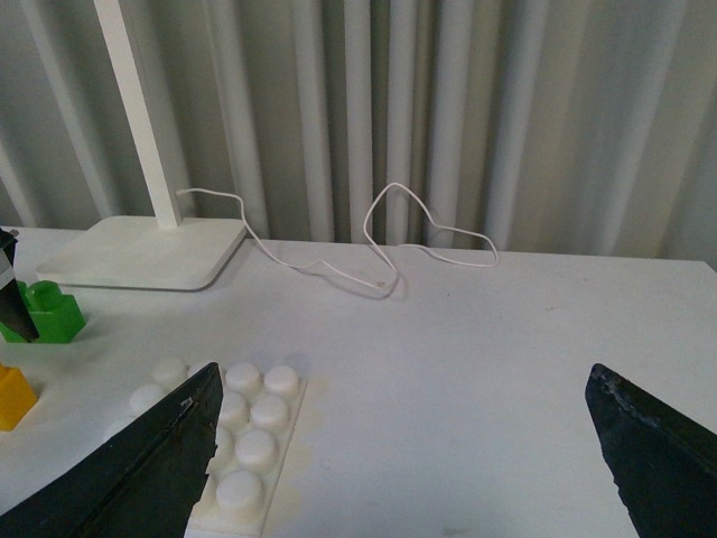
Out of the spot at pixel (425, 188) and the spot at pixel (663, 406), the one further from the camera is the spot at pixel (425, 188).
Out of the spot at pixel (449, 446) and the spot at pixel (292, 130), the one further from the camera is the spot at pixel (292, 130).
Out of the spot at pixel (272, 332) and the spot at pixel (379, 222), the one further from the camera is the spot at pixel (379, 222).
